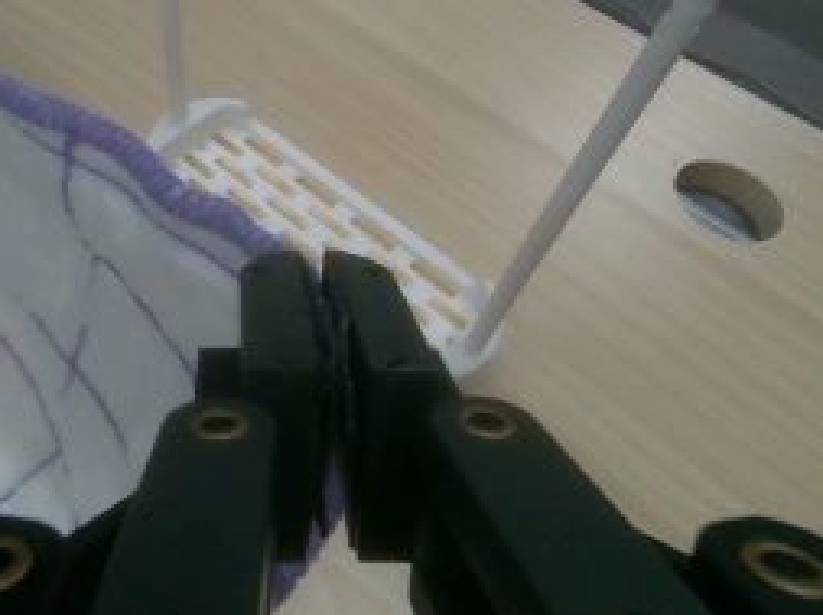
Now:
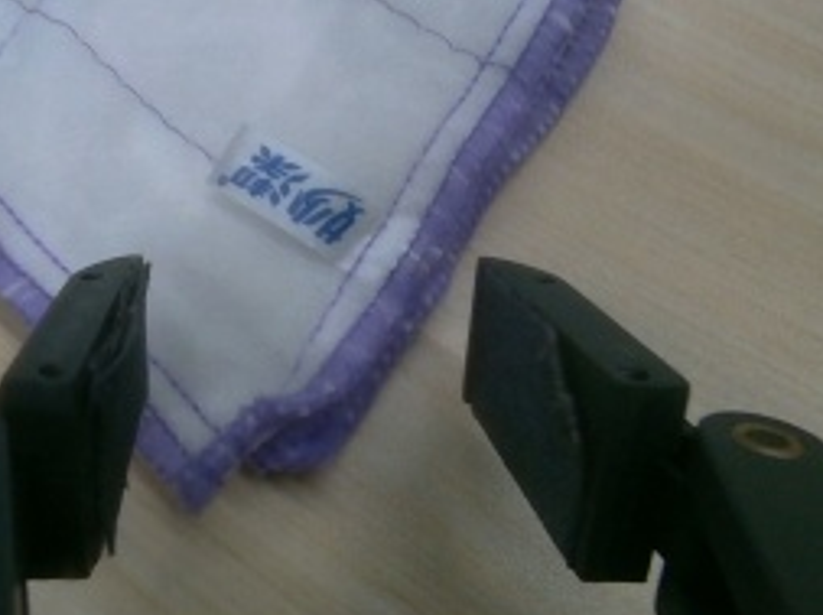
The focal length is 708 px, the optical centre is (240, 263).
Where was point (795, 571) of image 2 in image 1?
on the gripper
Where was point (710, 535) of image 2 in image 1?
on the gripper
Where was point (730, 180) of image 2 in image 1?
out of view
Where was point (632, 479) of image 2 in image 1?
on the gripper
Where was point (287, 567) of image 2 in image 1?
out of view
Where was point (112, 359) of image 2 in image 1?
on the gripper
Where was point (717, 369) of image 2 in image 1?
out of view
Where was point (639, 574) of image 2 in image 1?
on the gripper
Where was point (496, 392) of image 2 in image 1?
on the gripper
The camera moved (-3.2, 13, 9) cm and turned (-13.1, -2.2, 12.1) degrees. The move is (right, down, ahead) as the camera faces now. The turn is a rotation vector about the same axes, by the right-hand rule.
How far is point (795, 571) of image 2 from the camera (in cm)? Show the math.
In image 1: it moves with the camera, so can't triangulate
Depth ≈ 5.1 cm
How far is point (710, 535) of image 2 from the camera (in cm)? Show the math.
In image 1: it moves with the camera, so can't triangulate
Depth ≈ 5.9 cm
